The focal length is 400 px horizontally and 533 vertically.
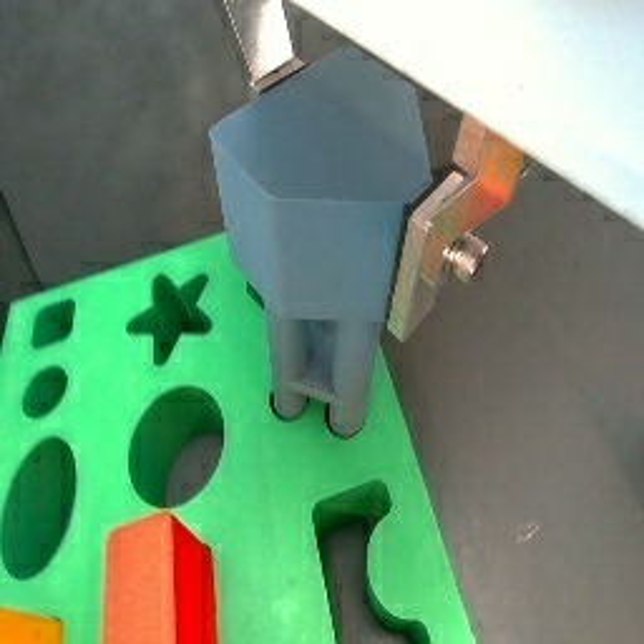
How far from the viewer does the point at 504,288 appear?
11.84 inches

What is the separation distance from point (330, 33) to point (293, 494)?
27.7 cm

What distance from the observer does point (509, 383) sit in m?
0.27

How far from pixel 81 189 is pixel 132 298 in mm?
121

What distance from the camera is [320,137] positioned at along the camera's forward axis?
0.14 meters

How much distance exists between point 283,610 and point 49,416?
0.520ft

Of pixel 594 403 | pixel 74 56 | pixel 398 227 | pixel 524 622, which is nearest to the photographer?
pixel 398 227

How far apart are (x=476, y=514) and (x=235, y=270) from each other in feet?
0.61

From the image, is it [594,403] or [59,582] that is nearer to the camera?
[59,582]

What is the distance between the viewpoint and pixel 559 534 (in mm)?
221

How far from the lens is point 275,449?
8.61 inches

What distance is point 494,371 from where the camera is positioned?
0.27 metres

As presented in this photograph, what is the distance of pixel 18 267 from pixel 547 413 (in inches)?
15.92

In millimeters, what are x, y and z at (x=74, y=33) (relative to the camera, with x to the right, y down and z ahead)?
(-189, -172, 306)

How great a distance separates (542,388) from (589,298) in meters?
0.08

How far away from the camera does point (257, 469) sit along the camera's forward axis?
0.21 meters

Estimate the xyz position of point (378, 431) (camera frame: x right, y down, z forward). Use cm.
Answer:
(3.5, 4.4, 21.7)

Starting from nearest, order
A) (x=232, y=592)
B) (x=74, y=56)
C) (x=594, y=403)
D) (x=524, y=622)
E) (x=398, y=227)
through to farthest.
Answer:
1. (x=398, y=227)
2. (x=232, y=592)
3. (x=524, y=622)
4. (x=594, y=403)
5. (x=74, y=56)

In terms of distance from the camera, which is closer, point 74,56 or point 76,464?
point 76,464

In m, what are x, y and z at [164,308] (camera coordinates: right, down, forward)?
(-0.103, -0.009, 0.270)

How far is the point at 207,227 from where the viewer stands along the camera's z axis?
341 mm

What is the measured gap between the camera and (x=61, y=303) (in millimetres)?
264

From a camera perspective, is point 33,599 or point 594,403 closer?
point 33,599
